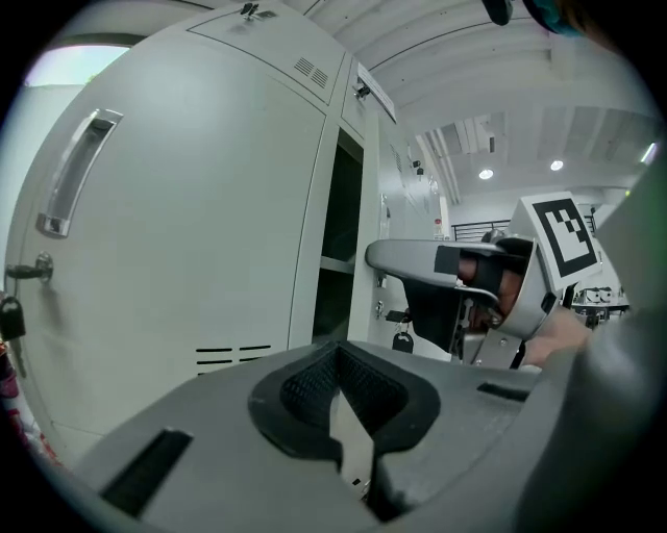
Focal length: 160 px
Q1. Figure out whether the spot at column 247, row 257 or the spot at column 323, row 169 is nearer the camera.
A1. The spot at column 247, row 257

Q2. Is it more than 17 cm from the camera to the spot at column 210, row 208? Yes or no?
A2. No

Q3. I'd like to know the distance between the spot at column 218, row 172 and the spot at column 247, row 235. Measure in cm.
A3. Approx. 6.1 cm

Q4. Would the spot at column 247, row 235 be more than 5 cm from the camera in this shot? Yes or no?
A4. Yes

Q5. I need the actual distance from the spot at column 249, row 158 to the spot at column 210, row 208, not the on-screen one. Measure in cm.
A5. Approx. 6.2 cm

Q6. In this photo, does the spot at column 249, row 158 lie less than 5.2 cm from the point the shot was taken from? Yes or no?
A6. No

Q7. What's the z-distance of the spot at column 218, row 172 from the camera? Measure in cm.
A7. Approx. 10.3 cm

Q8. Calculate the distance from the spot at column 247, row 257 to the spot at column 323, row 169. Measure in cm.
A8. Approx. 14.6 cm

